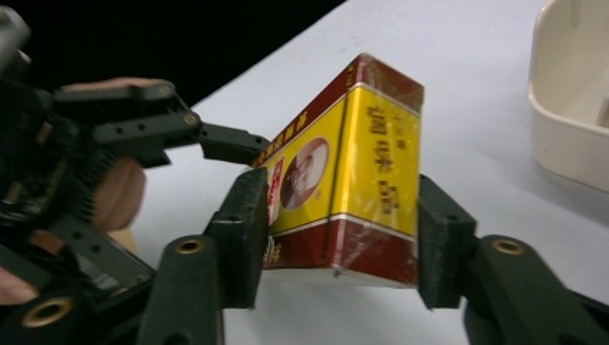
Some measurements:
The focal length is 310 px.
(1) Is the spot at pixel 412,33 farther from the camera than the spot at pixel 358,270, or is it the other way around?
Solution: the spot at pixel 412,33
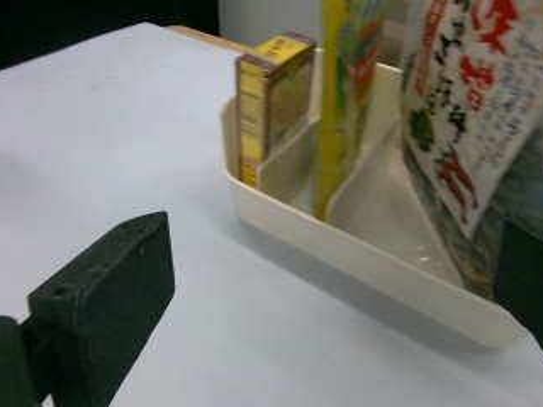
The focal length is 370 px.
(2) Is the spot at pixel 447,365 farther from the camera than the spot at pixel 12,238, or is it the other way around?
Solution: the spot at pixel 12,238
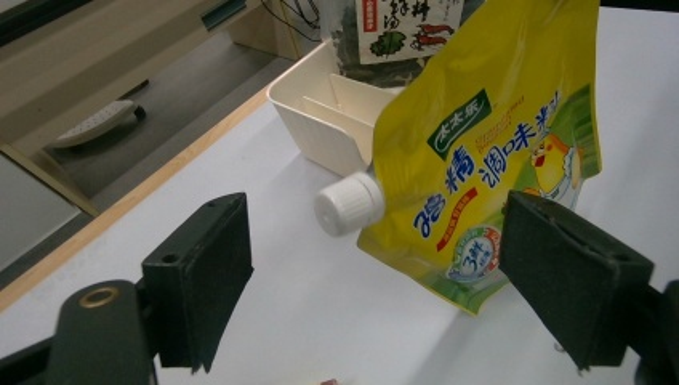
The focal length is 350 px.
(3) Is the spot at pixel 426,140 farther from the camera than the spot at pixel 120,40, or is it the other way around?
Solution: the spot at pixel 120,40
